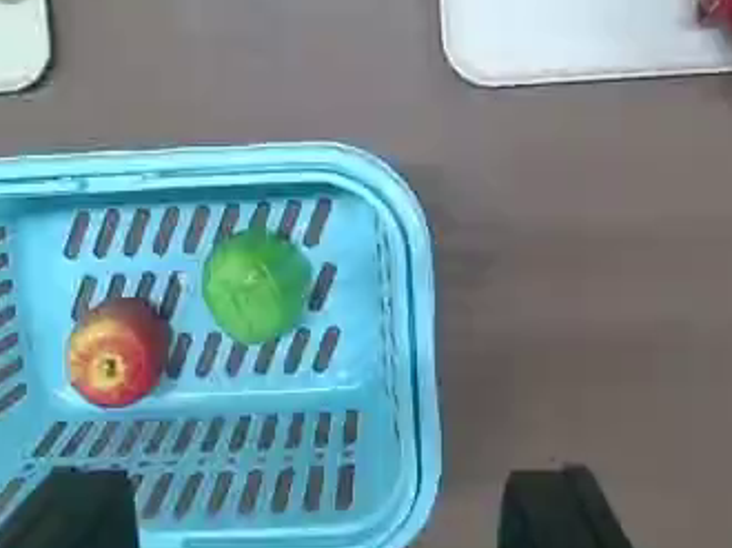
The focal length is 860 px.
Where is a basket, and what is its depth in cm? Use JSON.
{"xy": [409, 340], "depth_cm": 44.6}
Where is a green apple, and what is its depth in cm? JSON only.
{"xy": [256, 287], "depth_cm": 55.6}
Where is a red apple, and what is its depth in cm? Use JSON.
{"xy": [116, 353], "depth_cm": 57.1}
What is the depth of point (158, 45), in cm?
59.8
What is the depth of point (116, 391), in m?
0.578
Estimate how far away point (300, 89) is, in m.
0.600
